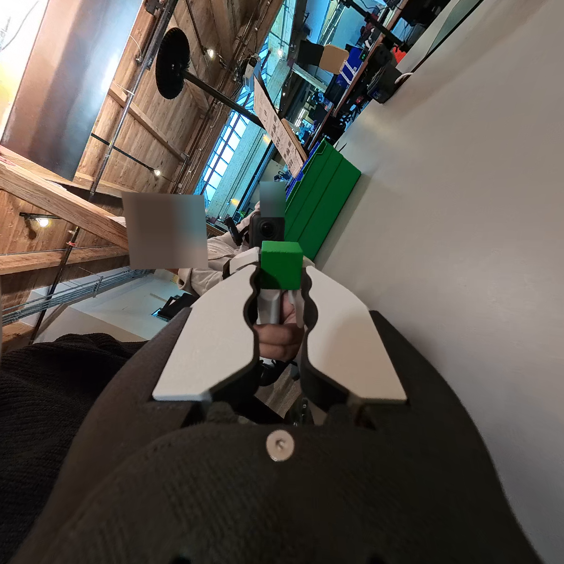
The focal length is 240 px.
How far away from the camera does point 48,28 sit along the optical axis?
177.7 cm

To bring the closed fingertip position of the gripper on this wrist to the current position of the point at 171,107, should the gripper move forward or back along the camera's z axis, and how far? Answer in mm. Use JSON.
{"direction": "forward", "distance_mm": 4151}

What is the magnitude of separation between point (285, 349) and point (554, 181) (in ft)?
0.726

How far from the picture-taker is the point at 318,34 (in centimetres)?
499.4

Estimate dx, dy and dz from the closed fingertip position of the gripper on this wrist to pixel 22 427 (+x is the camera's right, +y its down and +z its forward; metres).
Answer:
(-0.250, 0.147, 0.083)

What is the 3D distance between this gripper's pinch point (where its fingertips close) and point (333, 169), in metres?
0.405

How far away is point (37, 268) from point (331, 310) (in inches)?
182.81

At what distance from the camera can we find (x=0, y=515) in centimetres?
17.6

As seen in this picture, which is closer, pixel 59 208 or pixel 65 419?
pixel 65 419

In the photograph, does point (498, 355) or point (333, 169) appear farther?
point (333, 169)

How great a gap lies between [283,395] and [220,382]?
7.119 ft

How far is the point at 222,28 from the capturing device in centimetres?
436.2

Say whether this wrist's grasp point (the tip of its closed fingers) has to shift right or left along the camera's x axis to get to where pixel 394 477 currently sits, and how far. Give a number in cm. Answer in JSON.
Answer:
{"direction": "right", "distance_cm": 2.2}

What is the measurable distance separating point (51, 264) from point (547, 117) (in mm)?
4517

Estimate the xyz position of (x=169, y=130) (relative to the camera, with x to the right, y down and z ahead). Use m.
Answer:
(-2.194, -2.963, 4.621)

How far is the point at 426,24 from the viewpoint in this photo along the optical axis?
1780 millimetres

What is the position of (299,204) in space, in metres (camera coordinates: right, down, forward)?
(0.035, -0.155, 0.470)

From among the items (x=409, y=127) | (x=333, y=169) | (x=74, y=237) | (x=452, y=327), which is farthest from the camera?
(x=74, y=237)

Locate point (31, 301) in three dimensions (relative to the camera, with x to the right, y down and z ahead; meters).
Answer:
(-3.280, 0.252, 3.103)

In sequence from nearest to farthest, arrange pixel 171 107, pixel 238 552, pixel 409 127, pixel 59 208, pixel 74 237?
pixel 238 552, pixel 409 127, pixel 59 208, pixel 74 237, pixel 171 107

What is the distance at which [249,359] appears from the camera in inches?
2.91

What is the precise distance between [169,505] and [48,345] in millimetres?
405

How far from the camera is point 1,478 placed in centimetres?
19.1

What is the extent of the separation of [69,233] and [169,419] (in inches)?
190.24

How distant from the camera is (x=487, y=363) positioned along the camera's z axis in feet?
0.384

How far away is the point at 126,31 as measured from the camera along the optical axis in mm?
1892

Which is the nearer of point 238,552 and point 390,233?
point 238,552
